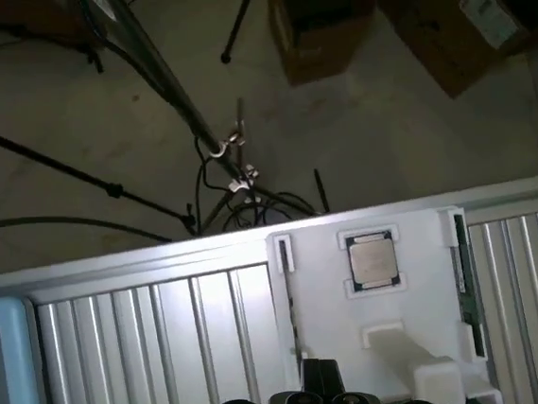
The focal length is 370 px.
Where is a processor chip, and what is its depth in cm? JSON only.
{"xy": [372, 253], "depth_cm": 35.5}
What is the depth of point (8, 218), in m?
1.190
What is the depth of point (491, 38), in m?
0.958
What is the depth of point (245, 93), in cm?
124.0
